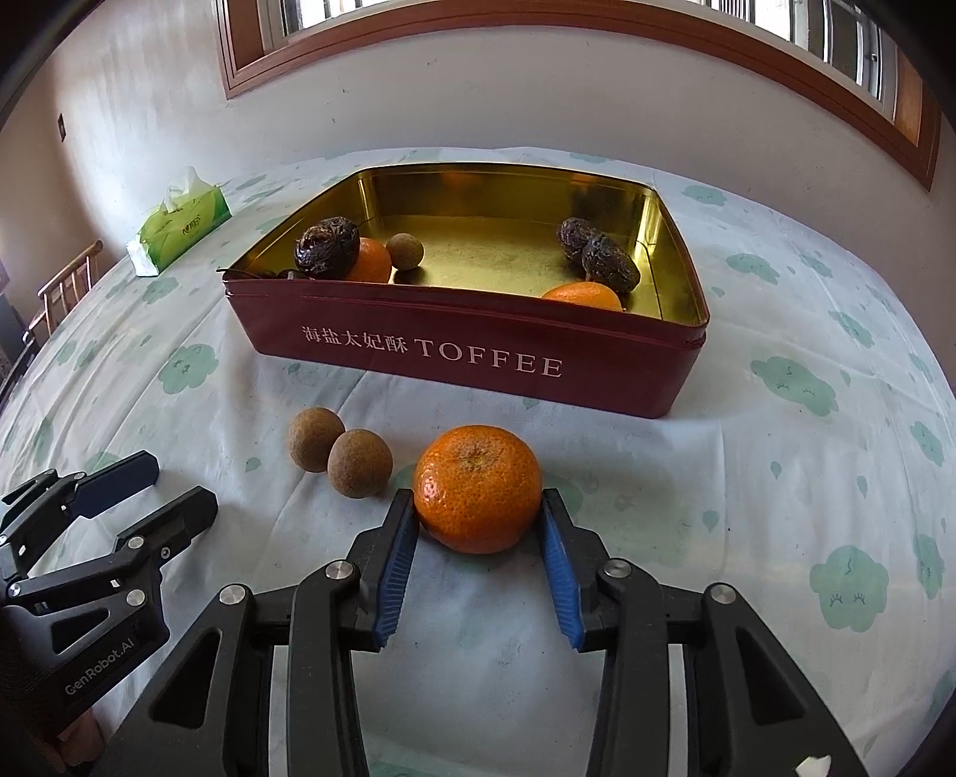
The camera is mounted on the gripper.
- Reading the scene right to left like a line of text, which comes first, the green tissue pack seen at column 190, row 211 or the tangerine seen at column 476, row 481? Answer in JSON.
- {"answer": "the tangerine"}
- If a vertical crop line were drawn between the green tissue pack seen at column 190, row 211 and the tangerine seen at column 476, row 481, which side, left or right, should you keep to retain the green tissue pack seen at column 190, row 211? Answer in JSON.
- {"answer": "left"}
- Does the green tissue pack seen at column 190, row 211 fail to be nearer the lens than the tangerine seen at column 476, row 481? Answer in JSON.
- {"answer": "yes"}
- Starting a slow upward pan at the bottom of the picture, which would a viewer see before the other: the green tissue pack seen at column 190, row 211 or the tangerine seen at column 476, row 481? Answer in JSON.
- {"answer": "the tangerine"}
